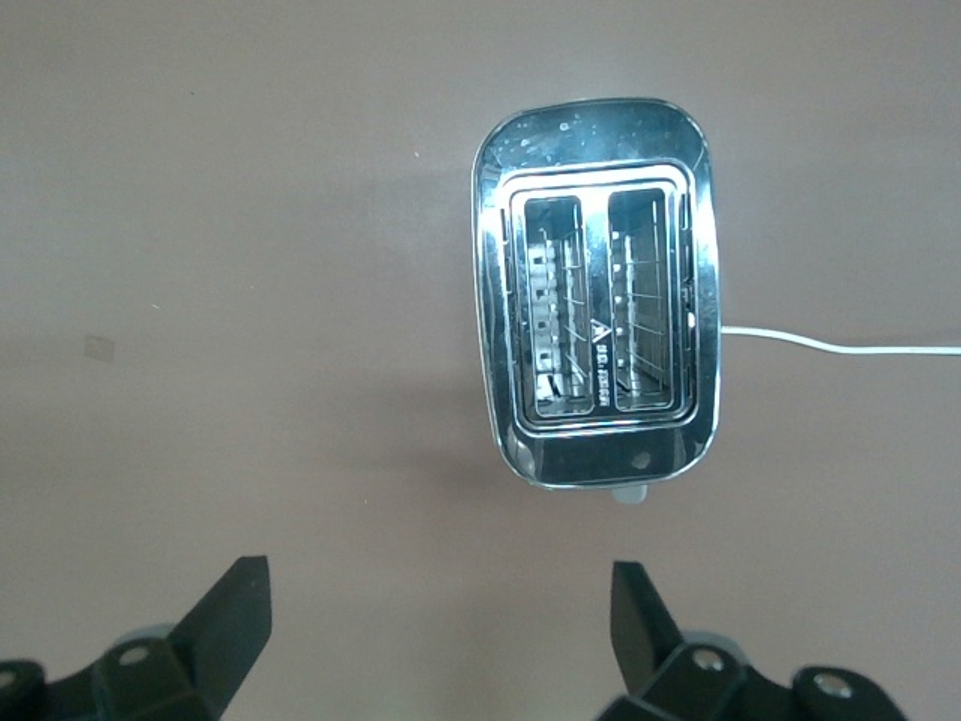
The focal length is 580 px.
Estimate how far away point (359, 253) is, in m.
0.551
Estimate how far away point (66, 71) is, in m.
0.533
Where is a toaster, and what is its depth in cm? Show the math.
Pixel: (596, 452)
Opposite edges: (587, 102), (607, 487)
Apparent span = sqrt((607 - 587)**2 + (487 - 102)**2) = 386 px
Actual span ~ 24.9 cm
Depth = focal length * actual span / apparent span = 580 * 24.9 / 386 = 37.4 cm
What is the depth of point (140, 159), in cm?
54.2
